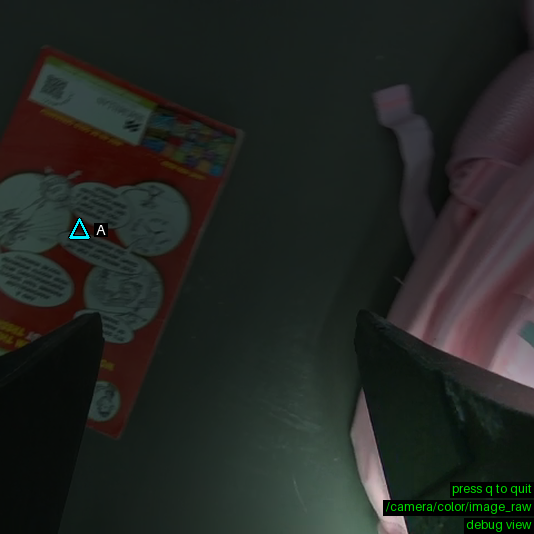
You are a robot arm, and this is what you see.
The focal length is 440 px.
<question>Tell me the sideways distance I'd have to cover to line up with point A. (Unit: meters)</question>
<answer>0.086 metres left</answer>
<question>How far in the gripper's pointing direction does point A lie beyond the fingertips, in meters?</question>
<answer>0.098 metres</answer>
